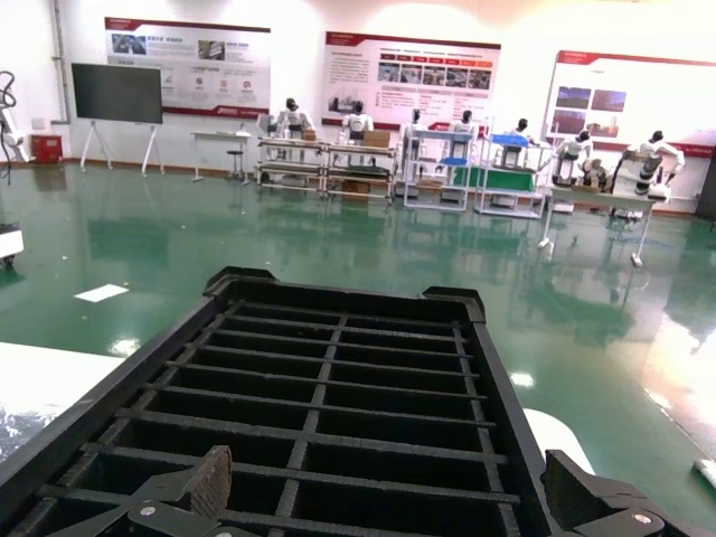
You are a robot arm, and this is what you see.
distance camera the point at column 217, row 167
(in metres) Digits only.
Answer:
7.36
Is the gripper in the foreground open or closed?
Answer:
The gripper is open.
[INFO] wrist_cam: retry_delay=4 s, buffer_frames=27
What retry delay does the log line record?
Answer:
4 s
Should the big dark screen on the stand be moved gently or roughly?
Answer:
Gently
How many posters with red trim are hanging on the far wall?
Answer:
three posters
